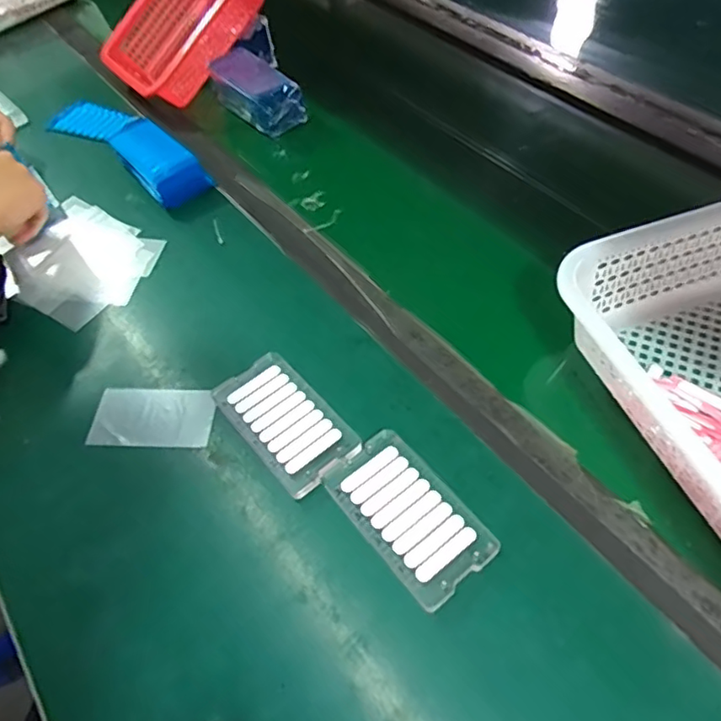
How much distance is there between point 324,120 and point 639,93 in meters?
0.403

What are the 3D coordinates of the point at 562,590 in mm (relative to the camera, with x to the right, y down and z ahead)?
(135, 153, 387)

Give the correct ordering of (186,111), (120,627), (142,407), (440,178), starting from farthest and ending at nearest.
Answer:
1. (186,111)
2. (440,178)
3. (142,407)
4. (120,627)

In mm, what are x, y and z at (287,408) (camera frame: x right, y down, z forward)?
(-60, 40, 476)

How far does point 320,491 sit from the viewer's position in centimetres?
43.6

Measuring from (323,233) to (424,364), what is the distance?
0.197m

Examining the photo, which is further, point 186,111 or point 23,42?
point 23,42

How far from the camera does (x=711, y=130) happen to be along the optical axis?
2.259 ft

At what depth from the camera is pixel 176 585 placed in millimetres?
406

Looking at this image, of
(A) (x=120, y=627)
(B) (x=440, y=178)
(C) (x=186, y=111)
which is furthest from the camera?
(C) (x=186, y=111)

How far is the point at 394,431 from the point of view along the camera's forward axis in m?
0.463

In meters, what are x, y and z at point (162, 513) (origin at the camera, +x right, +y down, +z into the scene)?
(-0.149, 0.115, 0.437)

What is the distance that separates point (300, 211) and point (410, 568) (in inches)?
15.91

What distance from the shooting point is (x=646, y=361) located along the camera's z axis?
50.5 cm

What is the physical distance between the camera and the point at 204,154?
68.5 cm

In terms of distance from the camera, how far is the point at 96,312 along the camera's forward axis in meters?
0.571

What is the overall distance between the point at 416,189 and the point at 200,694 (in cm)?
52.7

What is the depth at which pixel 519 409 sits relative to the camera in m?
0.472

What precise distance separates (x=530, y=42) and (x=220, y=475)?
77.2cm

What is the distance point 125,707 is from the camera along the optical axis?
1.203 ft

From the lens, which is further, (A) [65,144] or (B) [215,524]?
(A) [65,144]

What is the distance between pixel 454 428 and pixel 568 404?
125 millimetres

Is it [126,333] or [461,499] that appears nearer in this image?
[461,499]
